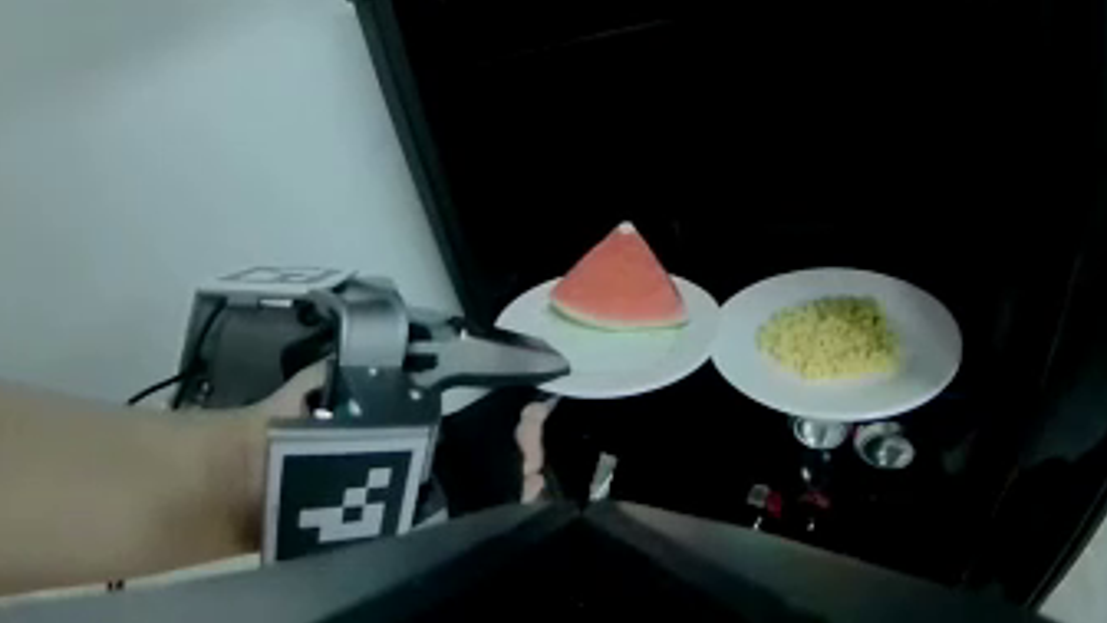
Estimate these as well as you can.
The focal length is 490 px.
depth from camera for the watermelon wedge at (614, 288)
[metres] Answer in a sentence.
The watermelon wedge at (614, 288) sits 0.322 metres from the camera.

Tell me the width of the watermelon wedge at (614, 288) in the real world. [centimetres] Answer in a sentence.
The physical width of the watermelon wedge at (614, 288) comes out to 6.0 centimetres.

